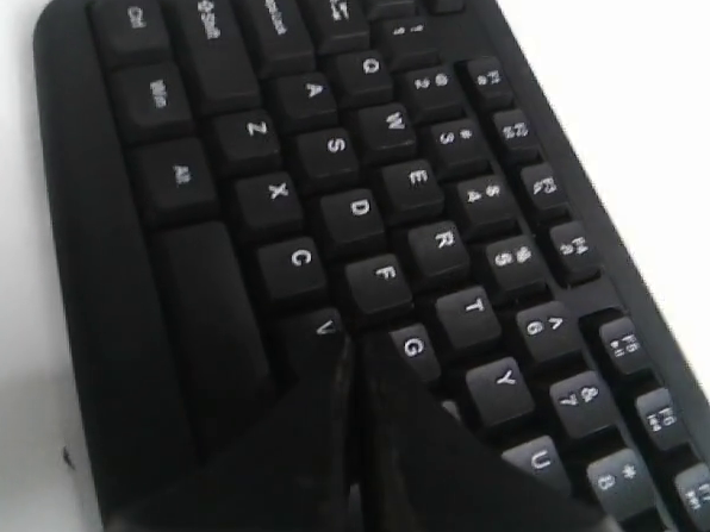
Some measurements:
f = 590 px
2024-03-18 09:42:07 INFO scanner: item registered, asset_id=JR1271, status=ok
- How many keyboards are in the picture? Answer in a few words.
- Just one keyboard.
- What's the depth to the point at (x=120, y=270)?
- about 13.5 cm
- Depth reading at the keyboard located at (x=207, y=277)?
- about 13.6 cm
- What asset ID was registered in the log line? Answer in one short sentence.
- The registered asset ID was JR1271.
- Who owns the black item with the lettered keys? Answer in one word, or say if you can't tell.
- Unknown
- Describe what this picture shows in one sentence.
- A black computer keyboard with white lettering lies at an angle on a white surface, with a dark blurry shape covering part of it at the bottom.
- Is the point at (x=178, y=183) set back farther from the camera than the point at (x=117, y=502)? (yes/no)
- yes
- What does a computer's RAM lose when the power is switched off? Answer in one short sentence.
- It loses the data it was temporarily holding.
